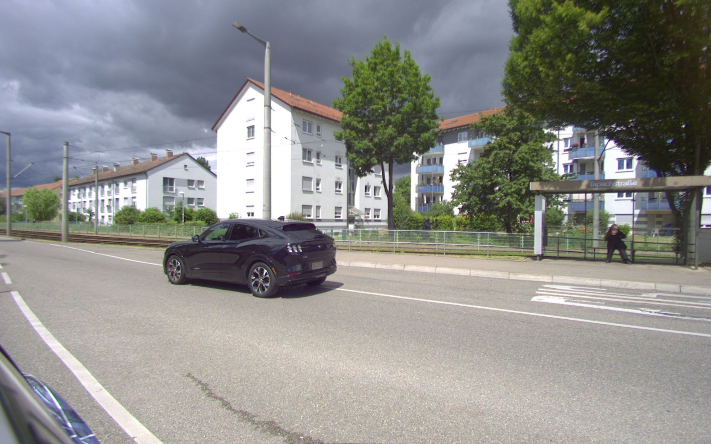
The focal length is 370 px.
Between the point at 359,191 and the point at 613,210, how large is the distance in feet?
85.2

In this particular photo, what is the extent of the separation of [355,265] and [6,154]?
140 ft

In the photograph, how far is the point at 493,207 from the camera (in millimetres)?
25420

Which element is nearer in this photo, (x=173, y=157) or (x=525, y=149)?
(x=525, y=149)

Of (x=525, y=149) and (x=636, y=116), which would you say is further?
(x=525, y=149)

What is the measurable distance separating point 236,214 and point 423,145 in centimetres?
2091

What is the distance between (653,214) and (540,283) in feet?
116

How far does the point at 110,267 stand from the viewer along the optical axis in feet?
41.0

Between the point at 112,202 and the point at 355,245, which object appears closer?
the point at 355,245

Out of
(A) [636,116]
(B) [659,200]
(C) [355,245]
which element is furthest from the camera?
(B) [659,200]

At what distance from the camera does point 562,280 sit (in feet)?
29.4

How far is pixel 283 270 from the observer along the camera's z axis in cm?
705

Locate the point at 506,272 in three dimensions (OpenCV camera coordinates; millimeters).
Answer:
(4078, 1325, 9652)

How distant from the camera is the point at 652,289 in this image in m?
8.03

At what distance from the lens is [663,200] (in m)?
33.0

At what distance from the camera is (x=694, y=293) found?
301 inches

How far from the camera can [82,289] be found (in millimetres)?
8385

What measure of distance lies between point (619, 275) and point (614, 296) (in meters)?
2.21

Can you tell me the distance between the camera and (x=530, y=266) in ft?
34.8

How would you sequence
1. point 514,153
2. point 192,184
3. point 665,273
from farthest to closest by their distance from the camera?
point 192,184 > point 514,153 > point 665,273

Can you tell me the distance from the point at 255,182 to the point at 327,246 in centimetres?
3266

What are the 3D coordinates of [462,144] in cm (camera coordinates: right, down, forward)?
(1510, -1000, 4950)

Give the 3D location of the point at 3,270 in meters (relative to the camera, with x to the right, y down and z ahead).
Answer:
(-11.37, 1.58, 12.14)
